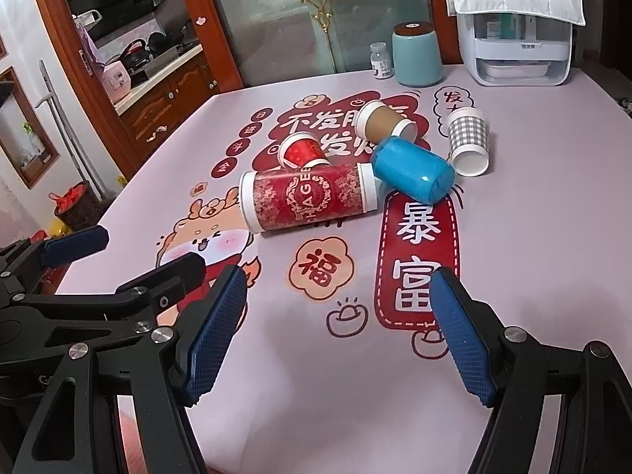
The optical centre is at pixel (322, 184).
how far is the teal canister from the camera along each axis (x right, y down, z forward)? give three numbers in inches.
(6.8, -11.7, 25.0)
